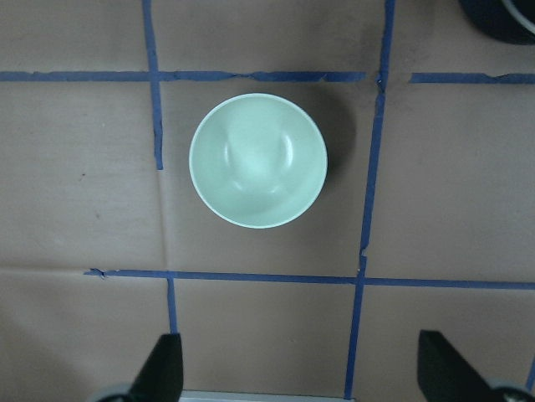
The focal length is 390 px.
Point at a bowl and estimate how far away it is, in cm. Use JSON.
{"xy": [259, 152], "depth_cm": 42.1}
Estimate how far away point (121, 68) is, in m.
0.404
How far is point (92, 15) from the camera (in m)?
0.388
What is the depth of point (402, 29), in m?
0.376
